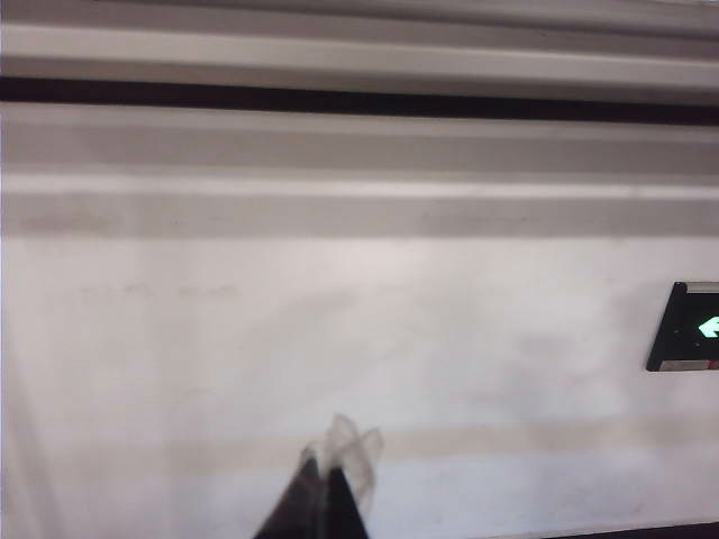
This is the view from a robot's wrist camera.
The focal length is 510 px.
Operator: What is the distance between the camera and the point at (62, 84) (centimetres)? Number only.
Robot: 29.5
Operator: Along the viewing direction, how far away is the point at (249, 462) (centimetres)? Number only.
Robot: 65.6
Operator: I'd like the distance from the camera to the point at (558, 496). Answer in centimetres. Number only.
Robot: 79.6
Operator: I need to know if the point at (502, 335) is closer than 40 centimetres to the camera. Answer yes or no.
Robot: No
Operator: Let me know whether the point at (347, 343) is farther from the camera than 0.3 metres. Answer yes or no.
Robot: Yes
